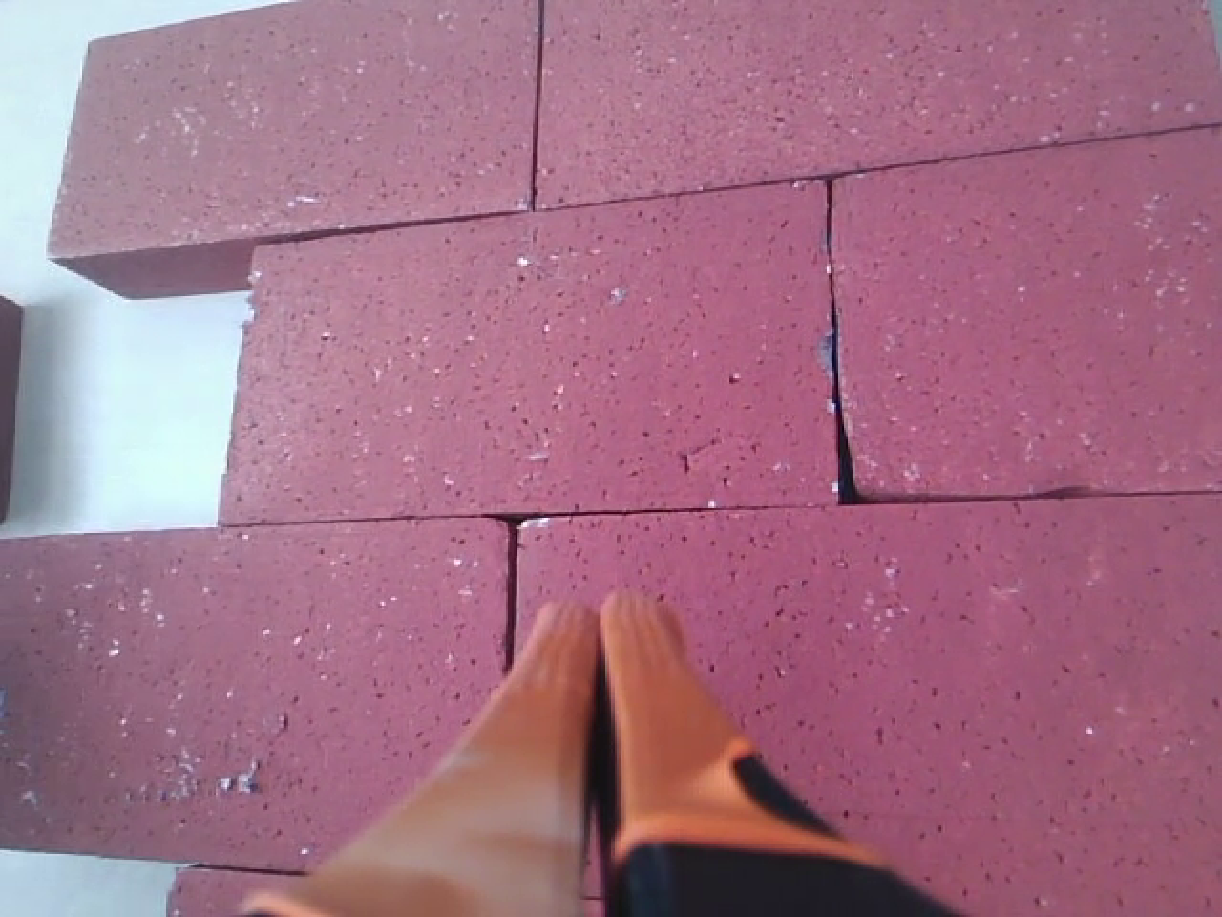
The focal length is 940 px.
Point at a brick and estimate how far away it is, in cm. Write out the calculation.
Pixel: (1028, 297)
Opposite edges: (1027, 153), (1034, 492)
Size in the image = sqrt((1034 - 1027)**2 + (492 - 153)**2) = 339 px
Actual size ~ 11.5 cm
Depth = focal length * actual size / size in the image = 940 * 11.5 / 339 = 31.9 cm
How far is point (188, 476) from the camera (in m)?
0.434
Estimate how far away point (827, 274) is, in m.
0.327
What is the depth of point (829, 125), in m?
0.341
